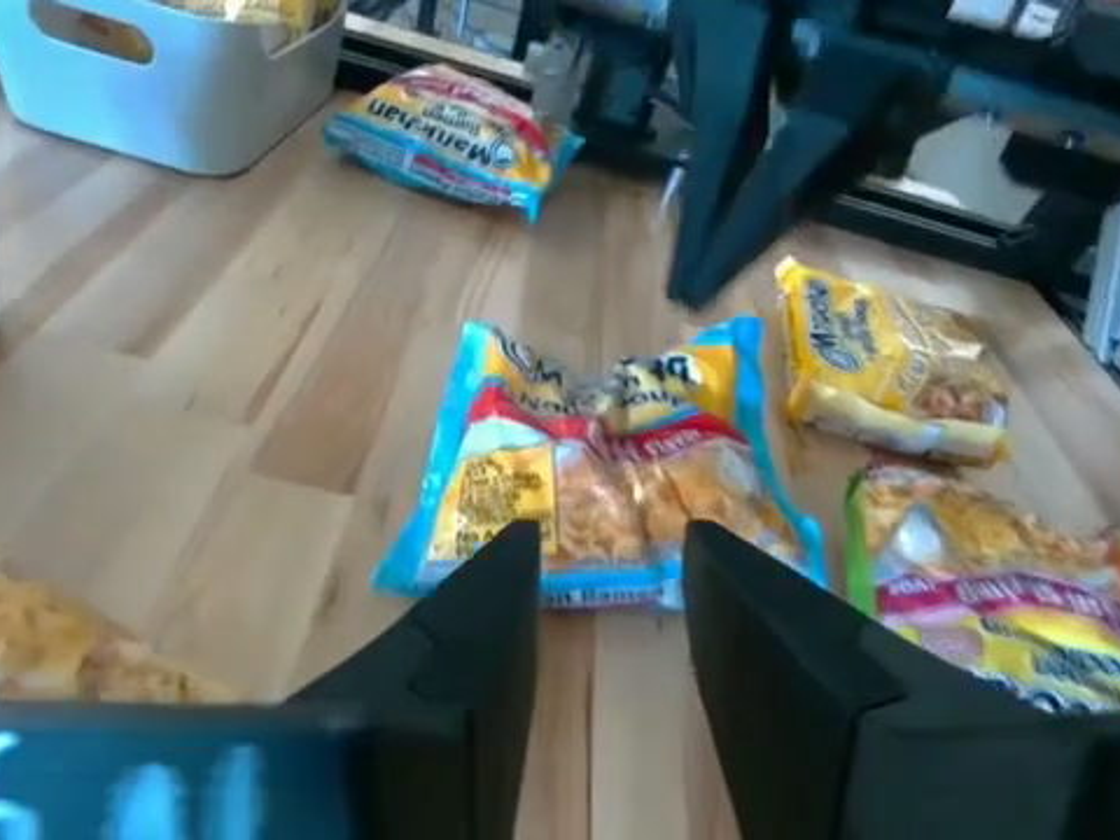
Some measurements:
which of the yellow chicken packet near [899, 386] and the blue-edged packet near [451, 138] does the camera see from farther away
The blue-edged packet.
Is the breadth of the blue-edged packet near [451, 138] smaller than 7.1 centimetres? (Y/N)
N.
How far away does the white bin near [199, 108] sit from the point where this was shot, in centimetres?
37 centimetres.
